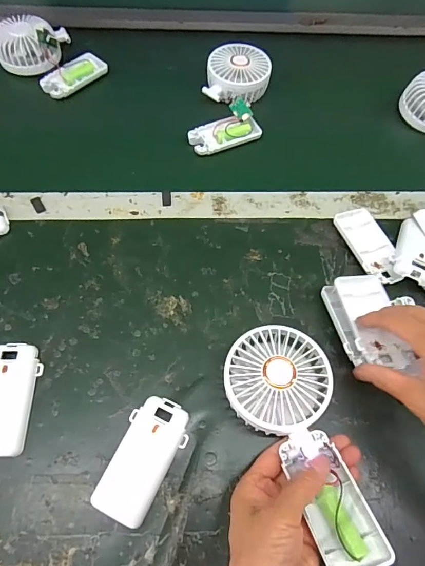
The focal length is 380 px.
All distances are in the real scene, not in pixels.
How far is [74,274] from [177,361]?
0.471 feet

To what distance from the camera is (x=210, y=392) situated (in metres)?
0.346

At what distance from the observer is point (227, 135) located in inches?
20.30

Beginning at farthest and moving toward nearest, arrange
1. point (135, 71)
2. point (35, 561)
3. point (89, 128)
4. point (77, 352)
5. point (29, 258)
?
point (135, 71)
point (89, 128)
point (29, 258)
point (77, 352)
point (35, 561)

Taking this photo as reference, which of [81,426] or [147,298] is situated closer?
[81,426]

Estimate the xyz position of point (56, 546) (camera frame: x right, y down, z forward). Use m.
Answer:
(-0.116, 0.197, 0.286)

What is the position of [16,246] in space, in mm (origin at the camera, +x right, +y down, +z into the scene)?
(-211, -40, 413)

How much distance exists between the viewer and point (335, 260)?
0.424 m

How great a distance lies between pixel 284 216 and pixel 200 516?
0.314 meters

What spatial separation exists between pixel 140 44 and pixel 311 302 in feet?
1.697

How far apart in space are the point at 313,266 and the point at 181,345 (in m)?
0.169

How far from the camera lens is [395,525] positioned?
0.301m

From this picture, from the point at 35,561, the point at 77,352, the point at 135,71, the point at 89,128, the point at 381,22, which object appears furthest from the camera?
the point at 381,22

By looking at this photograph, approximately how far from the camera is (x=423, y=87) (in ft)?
1.767

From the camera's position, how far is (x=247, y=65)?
0.539 meters

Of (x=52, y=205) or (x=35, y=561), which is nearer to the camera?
(x=35, y=561)

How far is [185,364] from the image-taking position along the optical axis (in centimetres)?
35.6

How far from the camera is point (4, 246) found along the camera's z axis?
0.412 m

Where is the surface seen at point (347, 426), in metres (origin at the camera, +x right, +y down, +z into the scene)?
(0.118, 0.125, 0.334)

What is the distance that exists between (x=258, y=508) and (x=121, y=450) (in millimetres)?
119

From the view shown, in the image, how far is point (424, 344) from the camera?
271 millimetres

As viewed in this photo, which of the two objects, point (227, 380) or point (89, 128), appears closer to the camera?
point (227, 380)

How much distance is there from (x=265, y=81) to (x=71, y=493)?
0.549 meters
